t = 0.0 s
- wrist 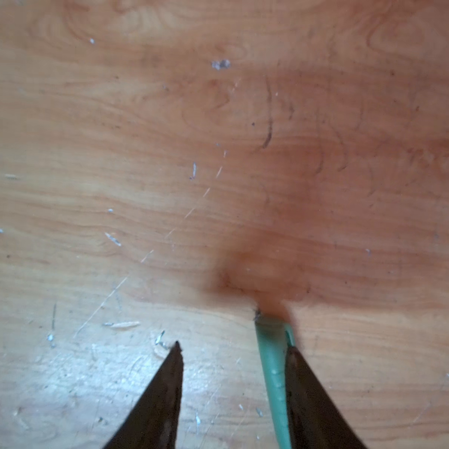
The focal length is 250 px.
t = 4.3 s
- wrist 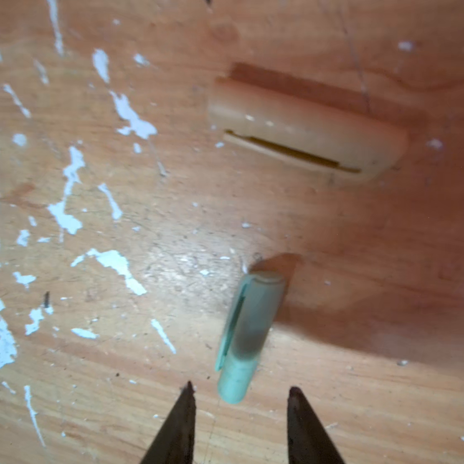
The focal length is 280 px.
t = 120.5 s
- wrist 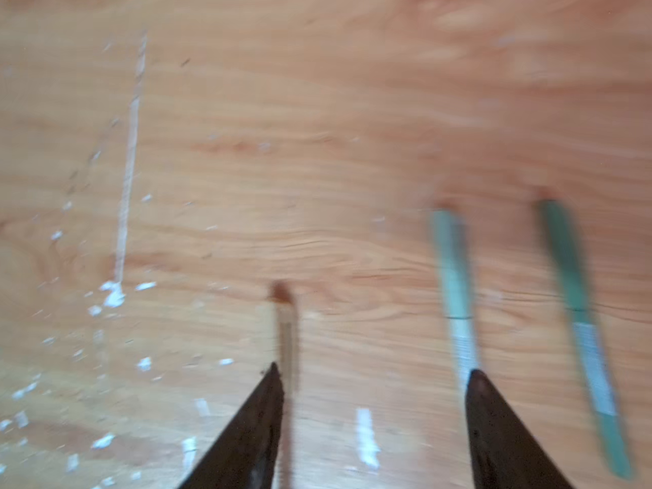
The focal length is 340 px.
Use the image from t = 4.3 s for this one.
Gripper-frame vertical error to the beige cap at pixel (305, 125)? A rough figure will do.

Up 3 inches.

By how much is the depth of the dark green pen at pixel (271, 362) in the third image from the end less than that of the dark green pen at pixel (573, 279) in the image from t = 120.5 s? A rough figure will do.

3 inches.

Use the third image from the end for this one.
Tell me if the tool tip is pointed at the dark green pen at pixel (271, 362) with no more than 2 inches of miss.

Yes.

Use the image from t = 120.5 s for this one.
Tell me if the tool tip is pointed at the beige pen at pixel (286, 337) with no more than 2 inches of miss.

No.

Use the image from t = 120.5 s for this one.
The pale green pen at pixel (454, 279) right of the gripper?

Yes.

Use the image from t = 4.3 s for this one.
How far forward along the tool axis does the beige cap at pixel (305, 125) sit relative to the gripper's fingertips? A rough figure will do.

Approx. 1 inch.

